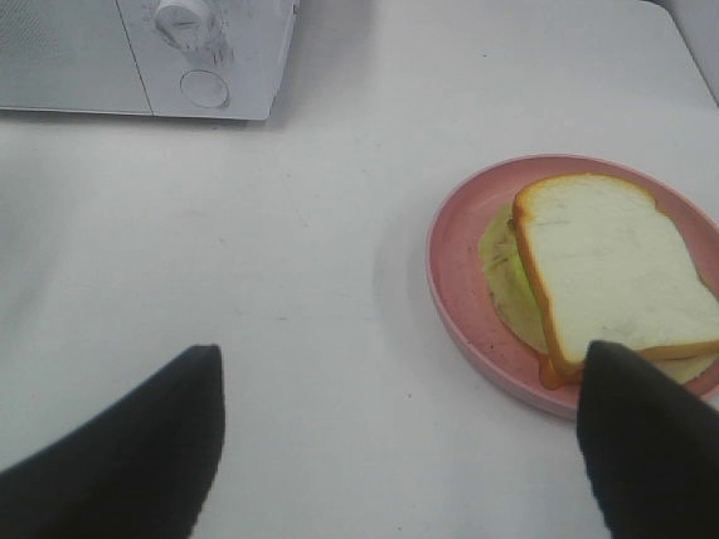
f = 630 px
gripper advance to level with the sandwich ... 24.4 centimeters
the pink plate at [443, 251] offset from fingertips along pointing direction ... 29.8 centimeters
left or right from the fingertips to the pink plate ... right
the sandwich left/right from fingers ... right: 13.5 centimeters
